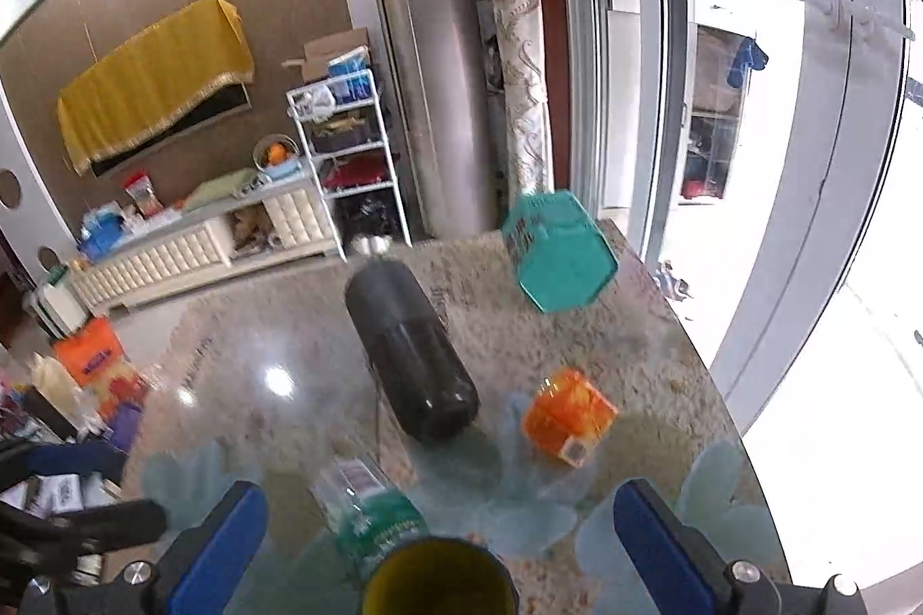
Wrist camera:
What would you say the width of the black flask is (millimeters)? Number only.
74
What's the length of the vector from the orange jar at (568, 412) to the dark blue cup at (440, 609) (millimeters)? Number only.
166
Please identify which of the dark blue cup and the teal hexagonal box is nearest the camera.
dark blue cup
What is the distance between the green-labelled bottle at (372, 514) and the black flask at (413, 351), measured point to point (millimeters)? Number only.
134
